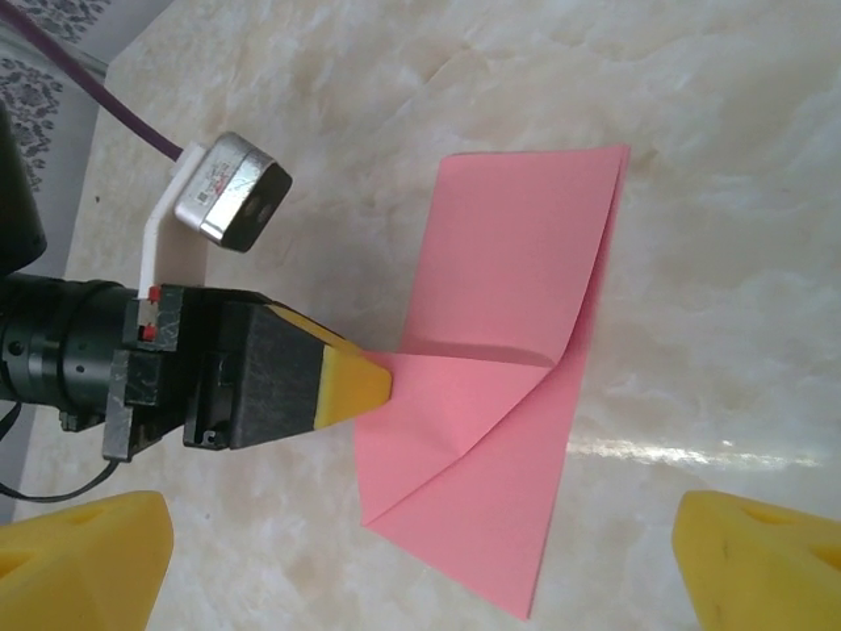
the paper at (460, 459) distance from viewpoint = 22.7cm
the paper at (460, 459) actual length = 18.9cm
